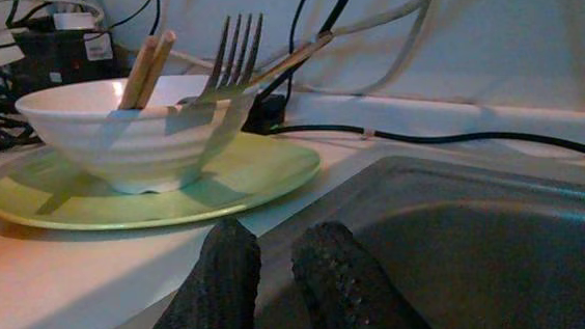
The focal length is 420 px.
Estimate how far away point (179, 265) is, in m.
0.21
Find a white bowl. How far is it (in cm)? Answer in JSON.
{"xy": [155, 148], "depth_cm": 24.2}
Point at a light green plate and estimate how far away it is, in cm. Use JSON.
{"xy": [47, 192], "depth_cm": 28.6}
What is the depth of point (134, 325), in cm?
16.8
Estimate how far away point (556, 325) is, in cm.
27.6
